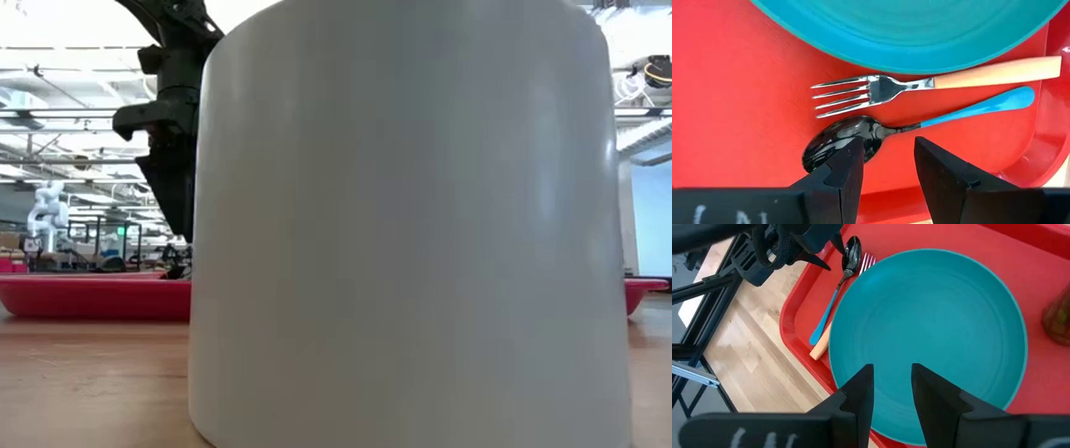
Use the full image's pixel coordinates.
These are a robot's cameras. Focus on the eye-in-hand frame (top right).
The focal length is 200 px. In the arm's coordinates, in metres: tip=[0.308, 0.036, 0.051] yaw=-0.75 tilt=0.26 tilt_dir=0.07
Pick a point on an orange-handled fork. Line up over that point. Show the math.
Orange-handled fork: at (921, 84)
Where the gripper would land: (876, 130)
Offset right in the image ~ 0.036 m
Offset up in the image ~ 0.033 m
Image right, in the arm's axes = (cos(yaw), sin(yaw)) = (cos(-0.75), sin(-0.75)) = (0.732, -0.682)
Image up, in the arm's axes = (-sin(yaw), cos(yaw)) = (0.682, 0.732)
Move = offset right * image right + offset up * image up = 0.036 * (0.732, -0.682) + 0.033 * (0.682, 0.732) = (0.049, 0.000) m
New position = tip + move = (0.308, 0.036) + (0.049, 0.000) = (0.357, 0.036) m
Length of the move = sqrt(0.049**2 + 0.000**2) = 0.049 m
Lined up before the move (within 0.02 m)? 0.049 >= 0.02, so no
